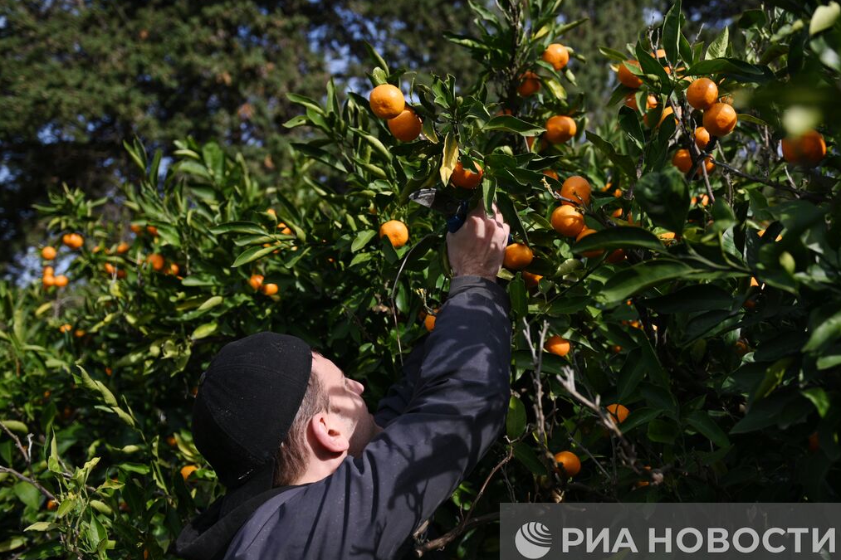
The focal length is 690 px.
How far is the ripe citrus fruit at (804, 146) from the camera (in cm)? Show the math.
Opposite edges: (781, 148), (826, 148)
Real size ≈ 8.0 cm
Apparent size = 826 - 781 = 45 px
Depth = focal length × real size / apparent size = 690 × 8.0 / 45 = 122.7 cm
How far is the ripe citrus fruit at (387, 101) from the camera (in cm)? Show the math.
Opposite edges: (369, 101), (405, 101)
Real size ≈ 7.1 cm
Apparent size = 405 - 369 = 36 px
Depth = focal length × real size / apparent size = 690 × 7.1 / 36 = 136.1 cm
